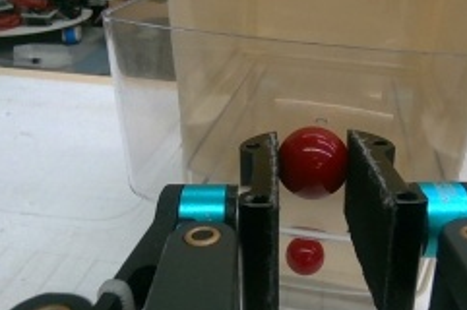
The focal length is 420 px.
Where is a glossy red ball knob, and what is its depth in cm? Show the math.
Location: (305, 250)
Endpoints: (287, 256), (324, 256)
Apparent size = 324 - 287 = 37 px
Real size: about 1.6 cm
Distance from the camera = focal length * real size / apparent size = 420 * 1.6 / 37 = 18.2 cm
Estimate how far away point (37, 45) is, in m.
2.60
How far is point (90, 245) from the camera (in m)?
0.26
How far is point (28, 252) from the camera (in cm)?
25.5
